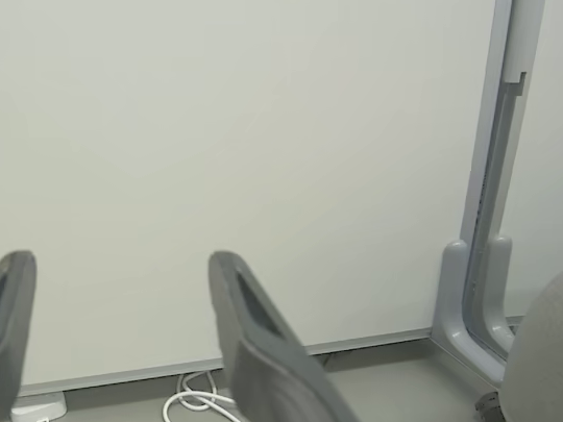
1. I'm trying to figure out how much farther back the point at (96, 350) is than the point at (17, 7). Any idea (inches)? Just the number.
7.6
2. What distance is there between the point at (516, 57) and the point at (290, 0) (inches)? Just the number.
14.4
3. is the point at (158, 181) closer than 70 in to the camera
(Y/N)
Y
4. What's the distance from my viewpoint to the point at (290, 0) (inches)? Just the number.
27.8
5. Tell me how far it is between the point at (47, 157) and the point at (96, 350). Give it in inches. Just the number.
12.8
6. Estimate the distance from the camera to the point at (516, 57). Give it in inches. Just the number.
34.1
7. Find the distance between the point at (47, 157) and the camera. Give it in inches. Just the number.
25.5
